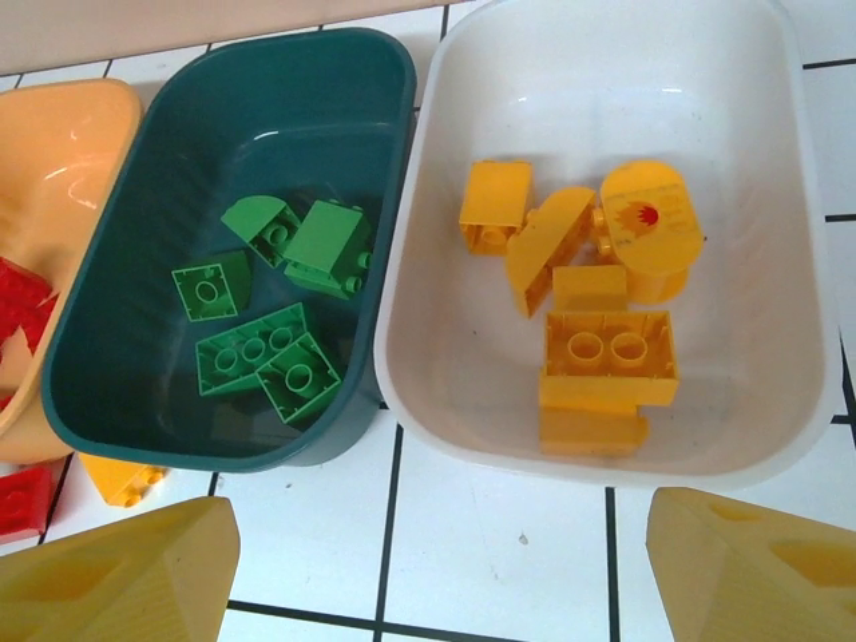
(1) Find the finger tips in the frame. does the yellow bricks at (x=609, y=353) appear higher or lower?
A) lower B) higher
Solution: B
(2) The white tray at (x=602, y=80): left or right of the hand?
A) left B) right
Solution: B
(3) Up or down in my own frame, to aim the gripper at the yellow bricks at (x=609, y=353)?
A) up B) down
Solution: B
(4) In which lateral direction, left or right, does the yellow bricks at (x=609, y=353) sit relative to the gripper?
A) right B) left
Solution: A
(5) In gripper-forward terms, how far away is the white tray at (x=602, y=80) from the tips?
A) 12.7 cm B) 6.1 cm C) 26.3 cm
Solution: C
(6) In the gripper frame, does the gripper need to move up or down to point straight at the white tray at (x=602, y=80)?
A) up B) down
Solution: A
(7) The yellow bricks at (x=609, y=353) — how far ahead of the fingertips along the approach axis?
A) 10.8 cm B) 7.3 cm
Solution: A
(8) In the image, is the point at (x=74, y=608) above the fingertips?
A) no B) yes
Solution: A
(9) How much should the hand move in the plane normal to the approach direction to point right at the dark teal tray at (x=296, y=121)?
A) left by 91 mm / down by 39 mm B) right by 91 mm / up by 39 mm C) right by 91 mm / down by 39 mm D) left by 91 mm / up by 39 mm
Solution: D
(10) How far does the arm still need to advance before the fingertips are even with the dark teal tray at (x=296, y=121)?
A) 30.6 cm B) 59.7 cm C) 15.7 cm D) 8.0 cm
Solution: A
